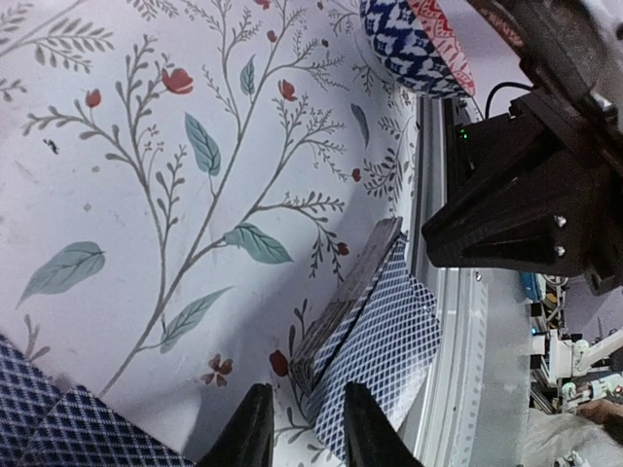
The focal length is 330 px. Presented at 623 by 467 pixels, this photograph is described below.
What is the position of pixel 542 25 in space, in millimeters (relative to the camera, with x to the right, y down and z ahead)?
(65, -56, 64)

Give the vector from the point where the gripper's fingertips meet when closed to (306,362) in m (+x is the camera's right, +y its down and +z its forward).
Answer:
(-0.001, -0.006, 0.015)

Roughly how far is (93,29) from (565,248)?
205mm

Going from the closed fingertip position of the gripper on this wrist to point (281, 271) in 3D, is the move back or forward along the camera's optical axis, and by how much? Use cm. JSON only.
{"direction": "forward", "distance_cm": 2.9}

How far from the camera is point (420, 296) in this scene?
0.148 m

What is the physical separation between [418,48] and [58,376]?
21.0cm

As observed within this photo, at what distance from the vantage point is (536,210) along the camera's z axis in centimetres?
10.7

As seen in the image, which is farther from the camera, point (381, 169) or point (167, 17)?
point (381, 169)

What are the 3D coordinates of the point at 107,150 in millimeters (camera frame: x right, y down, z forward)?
(-59, -23, 83)

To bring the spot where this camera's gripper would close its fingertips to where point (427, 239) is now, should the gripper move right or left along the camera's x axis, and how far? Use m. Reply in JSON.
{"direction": "right", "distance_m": 0.056}

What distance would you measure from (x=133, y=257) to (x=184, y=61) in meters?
0.073

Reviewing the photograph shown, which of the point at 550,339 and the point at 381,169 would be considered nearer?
the point at 381,169

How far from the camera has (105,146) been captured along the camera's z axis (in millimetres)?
82

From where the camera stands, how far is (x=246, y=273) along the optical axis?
111 mm

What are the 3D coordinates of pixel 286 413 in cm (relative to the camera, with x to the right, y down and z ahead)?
(-0.8, 6.8, 11.0)

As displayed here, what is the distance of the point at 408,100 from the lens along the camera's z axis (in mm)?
252

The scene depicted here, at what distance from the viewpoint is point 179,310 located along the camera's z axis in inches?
3.59

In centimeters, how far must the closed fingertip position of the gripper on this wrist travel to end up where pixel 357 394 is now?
1.8

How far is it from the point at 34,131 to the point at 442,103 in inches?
13.80

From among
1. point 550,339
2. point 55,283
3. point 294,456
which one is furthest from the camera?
point 550,339

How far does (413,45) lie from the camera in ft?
0.524

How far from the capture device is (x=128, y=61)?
9.0 centimetres

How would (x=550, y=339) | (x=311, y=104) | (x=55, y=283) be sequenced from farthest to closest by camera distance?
(x=550, y=339), (x=311, y=104), (x=55, y=283)

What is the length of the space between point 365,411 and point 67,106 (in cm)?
11.7

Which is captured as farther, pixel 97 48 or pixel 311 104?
pixel 311 104

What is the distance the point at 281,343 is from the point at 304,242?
42 mm

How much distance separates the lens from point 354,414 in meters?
0.075
